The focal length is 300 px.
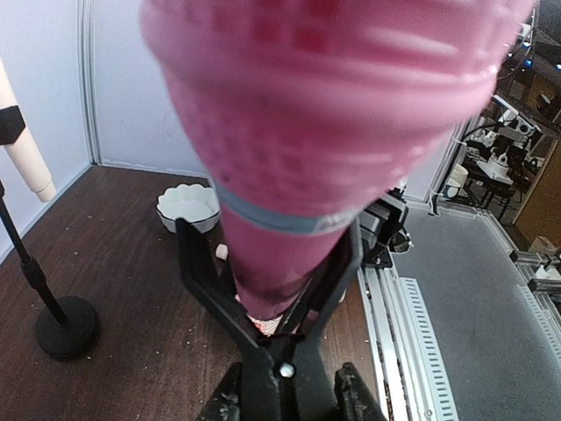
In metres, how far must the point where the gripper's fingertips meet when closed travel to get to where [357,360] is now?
0.360

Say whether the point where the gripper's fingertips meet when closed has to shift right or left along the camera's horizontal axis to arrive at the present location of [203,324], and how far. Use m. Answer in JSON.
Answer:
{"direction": "left", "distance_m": 0.127}

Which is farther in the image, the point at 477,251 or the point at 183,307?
the point at 477,251

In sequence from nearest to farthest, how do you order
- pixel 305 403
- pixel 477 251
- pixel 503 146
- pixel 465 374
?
pixel 305 403 → pixel 465 374 → pixel 477 251 → pixel 503 146

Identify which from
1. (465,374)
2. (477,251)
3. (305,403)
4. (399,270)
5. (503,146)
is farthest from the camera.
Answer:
(503,146)

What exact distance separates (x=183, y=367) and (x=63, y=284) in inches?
10.44

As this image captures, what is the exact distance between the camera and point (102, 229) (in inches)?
20.51

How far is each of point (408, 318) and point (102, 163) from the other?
907 mm

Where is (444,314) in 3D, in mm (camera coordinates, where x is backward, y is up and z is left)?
(-492, -182, -299)

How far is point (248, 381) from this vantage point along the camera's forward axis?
71mm

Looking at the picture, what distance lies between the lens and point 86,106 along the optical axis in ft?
2.121

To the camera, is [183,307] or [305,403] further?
[183,307]

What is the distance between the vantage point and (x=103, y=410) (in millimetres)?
270

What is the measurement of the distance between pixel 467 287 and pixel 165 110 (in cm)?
84.9

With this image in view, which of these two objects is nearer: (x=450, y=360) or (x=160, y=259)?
(x=450, y=360)

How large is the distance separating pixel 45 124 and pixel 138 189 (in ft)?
0.967

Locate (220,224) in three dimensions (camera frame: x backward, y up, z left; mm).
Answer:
(-600, -10, 141)

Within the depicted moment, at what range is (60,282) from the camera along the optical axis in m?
0.399

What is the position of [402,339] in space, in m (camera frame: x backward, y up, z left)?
(-0.438, -0.200, -0.190)

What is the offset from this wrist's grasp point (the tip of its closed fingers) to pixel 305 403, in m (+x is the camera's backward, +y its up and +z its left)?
(0.029, 0.007, -0.003)

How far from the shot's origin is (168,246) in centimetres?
52.5

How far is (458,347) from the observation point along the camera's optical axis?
1.416 feet

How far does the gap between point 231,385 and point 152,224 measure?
1.835 feet

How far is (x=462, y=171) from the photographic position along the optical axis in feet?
2.963

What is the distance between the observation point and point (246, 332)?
0.075 m

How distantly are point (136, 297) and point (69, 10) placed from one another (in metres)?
0.696

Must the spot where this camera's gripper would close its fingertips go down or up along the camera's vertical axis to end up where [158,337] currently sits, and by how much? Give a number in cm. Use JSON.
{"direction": "down", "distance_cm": 11.7}
